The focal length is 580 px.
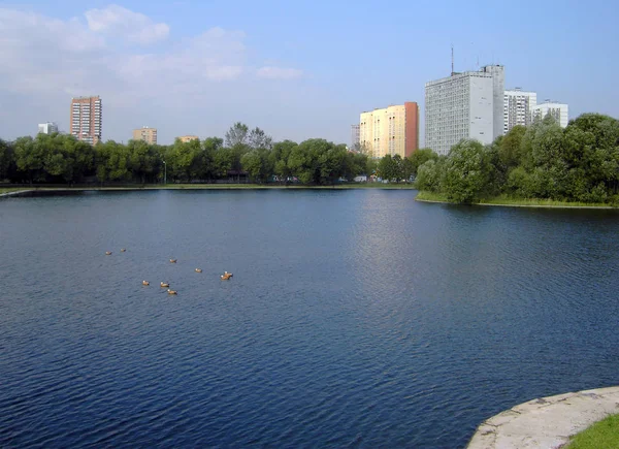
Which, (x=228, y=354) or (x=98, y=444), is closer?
(x=98, y=444)

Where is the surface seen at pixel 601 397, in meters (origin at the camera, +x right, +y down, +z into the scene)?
(6.19, 3.67, 12.18)

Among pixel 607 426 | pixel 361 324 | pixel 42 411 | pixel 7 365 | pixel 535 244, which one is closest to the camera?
pixel 607 426

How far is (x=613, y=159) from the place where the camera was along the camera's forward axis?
222ft

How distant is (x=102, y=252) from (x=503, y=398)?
2734 centimetres

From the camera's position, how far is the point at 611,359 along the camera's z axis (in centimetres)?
1609

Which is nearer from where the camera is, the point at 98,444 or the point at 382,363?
the point at 98,444

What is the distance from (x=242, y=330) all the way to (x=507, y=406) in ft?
28.8

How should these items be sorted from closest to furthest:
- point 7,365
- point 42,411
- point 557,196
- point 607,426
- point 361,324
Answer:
point 607,426
point 42,411
point 7,365
point 361,324
point 557,196

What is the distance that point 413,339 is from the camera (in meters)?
18.0

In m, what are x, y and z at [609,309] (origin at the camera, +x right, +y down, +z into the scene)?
(11.36, 3.21, 21.83)

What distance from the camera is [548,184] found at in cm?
7075

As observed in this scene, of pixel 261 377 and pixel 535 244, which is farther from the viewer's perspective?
pixel 535 244

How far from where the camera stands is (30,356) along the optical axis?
16.1m

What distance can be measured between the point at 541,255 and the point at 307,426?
87.3ft

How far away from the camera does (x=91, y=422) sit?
40.4 feet

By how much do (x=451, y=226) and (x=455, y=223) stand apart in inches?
117

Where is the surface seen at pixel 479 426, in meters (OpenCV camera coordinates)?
(3.47, 4.14, 11.79)

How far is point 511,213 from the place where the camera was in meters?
64.5

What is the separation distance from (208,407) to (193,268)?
1706 cm

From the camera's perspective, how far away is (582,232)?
45.5m

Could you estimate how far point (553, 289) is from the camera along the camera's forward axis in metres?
25.2

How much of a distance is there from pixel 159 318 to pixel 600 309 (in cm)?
1639
